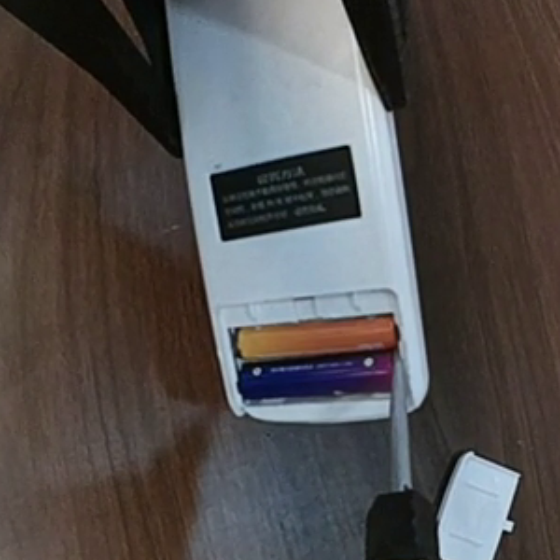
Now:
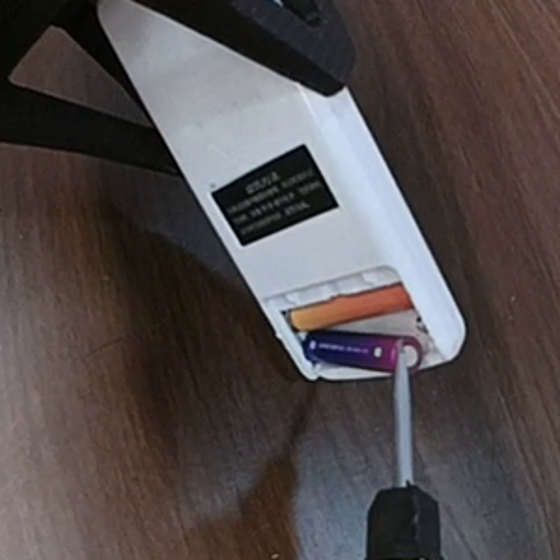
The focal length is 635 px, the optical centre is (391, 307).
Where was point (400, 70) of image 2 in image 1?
[431, 52]
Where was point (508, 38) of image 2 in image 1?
[517, 43]
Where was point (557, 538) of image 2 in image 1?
[508, 440]
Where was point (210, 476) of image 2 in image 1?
hidden
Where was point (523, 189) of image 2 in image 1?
[513, 165]
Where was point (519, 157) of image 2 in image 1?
[513, 140]
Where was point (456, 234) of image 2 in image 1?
[459, 189]
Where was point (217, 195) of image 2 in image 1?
moved
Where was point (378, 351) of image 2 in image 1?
moved
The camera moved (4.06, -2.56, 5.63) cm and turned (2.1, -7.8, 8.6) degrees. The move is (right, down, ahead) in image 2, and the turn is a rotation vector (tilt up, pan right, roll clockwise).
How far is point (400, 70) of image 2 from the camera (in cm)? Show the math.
In image 1: (431, 52)
Lens distortion: too large to triangulate
Depth ≈ 26.2 cm
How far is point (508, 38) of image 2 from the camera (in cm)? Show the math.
In image 1: (517, 43)
Lens distortion: too large to triangulate
Depth ≈ 28.5 cm
